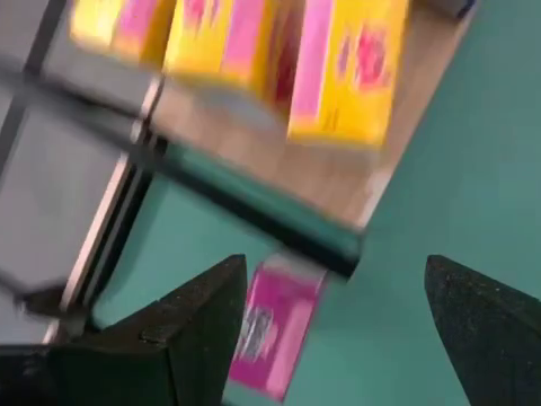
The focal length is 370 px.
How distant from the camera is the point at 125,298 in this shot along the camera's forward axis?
14.50 inches

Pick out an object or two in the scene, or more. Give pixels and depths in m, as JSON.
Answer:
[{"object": "yellow boxes", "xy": [335, 68], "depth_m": 0.158}]

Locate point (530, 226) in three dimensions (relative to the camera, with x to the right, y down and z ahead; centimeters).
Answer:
(20.4, 1.8, 26.7)

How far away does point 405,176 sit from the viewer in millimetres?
295

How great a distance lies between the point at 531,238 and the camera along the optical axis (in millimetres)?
266

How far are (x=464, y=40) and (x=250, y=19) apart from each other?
21.8 cm

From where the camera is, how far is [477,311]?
2.98 inches

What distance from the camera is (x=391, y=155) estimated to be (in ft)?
0.853

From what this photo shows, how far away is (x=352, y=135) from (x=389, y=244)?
0.166 m

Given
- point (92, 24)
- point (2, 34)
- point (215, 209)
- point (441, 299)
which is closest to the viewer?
point (441, 299)

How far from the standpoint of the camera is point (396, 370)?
293 millimetres

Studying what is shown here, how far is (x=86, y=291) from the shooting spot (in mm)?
360

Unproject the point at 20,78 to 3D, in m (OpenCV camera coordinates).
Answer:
(-0.254, -0.127, 0.396)

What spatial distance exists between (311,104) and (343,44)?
0.029 m

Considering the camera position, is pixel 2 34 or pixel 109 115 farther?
pixel 2 34

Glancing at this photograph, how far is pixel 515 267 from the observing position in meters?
0.269

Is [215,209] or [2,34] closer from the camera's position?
[215,209]

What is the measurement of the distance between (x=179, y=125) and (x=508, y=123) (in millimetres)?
266
